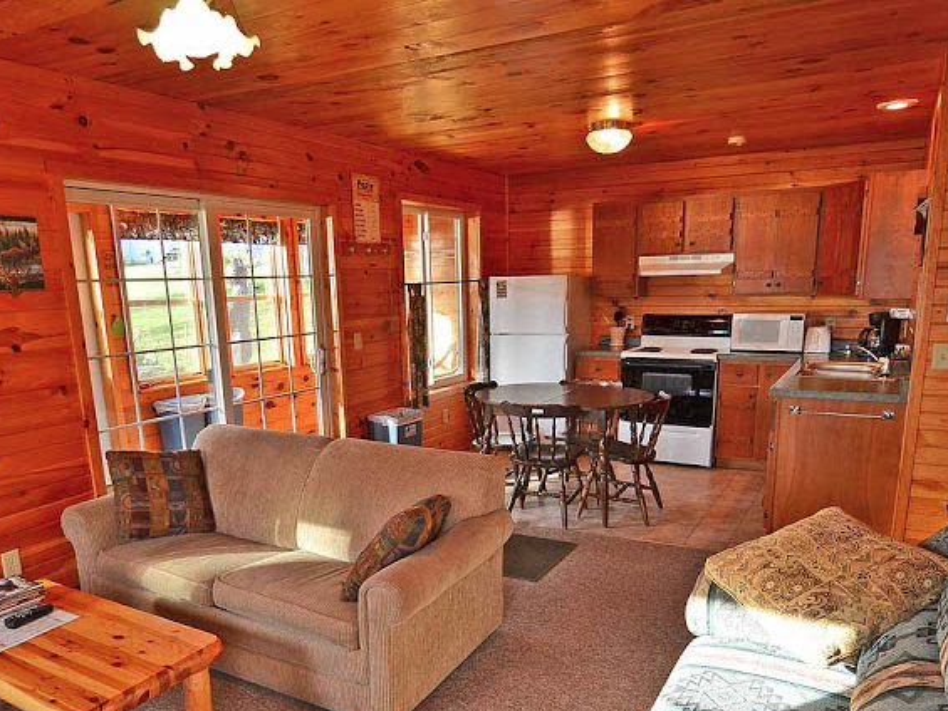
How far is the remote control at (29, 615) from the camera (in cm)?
245.7
